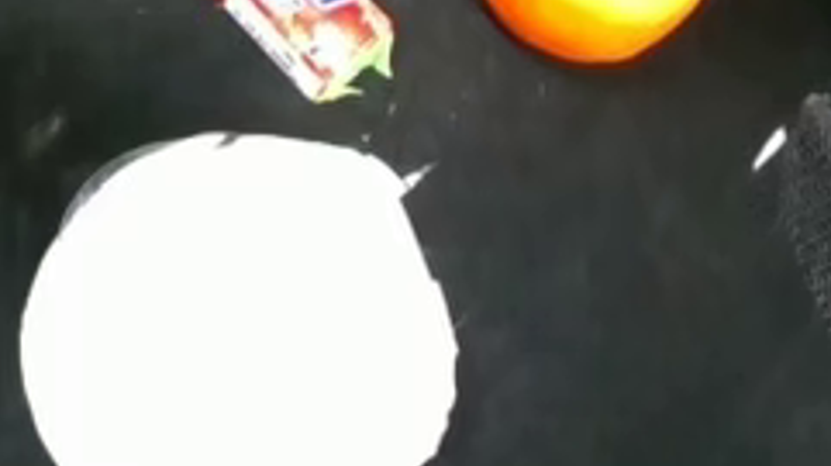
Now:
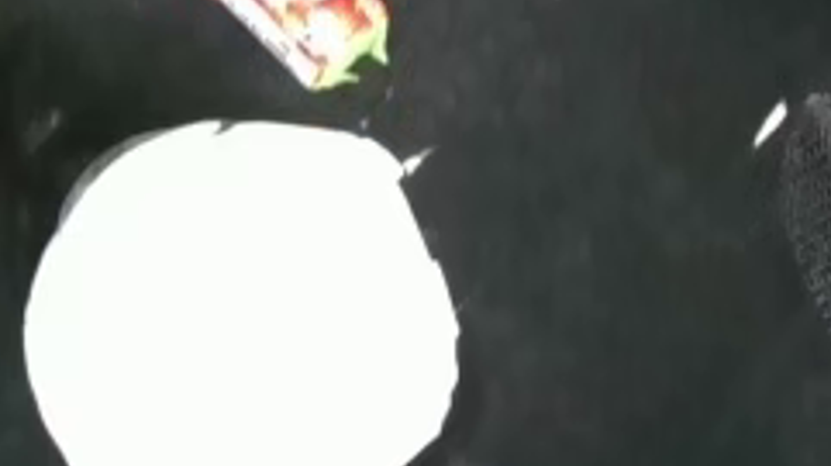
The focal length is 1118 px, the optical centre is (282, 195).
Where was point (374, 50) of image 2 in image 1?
[378, 64]
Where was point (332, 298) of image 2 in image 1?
[332, 314]
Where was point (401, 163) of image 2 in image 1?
[402, 179]
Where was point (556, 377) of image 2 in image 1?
[551, 398]
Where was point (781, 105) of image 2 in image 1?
[780, 129]
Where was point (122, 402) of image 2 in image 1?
[118, 413]
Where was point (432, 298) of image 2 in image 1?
[429, 316]
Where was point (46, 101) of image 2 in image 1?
[48, 106]
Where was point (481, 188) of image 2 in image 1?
[481, 205]
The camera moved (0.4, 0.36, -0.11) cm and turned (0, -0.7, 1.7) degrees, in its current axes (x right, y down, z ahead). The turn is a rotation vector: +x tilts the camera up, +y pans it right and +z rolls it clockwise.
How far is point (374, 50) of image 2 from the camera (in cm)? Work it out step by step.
Match in image 1: (378, 64)
Lens distortion: small
Corrected for the turn = (378, 64) rotated by (0, 0.7, -1.7) degrees = (388, 61)
Parallax in x = 388 − 374 = 14 px
Pixels from centre = 388 − 282 = 106 px
Depth = (focal length × move right − pixels from centre × move ahead) ÷ parallax = (1118 × 0.4 − 106 × (-0.11)) ÷ 14 = (447.2 − (-11.66)) ÷ 14 = 458.86 ÷ 14 = 32.8 cm
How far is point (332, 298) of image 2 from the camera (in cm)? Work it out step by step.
Match in image 1: (332, 314)
Lens distortion: small
Corrected for the turn = (332, 314) rotated by (0, 0.7, -1.7) degrees = (349, 312)
Parallax in x = 349 − 332 = 17 px
Pixels from centre = 349 − 282 = 67 px
Depth = (focal length × move right − pixels from centre × move ahead) ÷ parallax = (1118 × 0.4 − 67 × (-0.11)) ÷ 17 = (447.2 − (-7.37)) ÷ 17 = 454.57 ÷ 17 = 26.7 cm
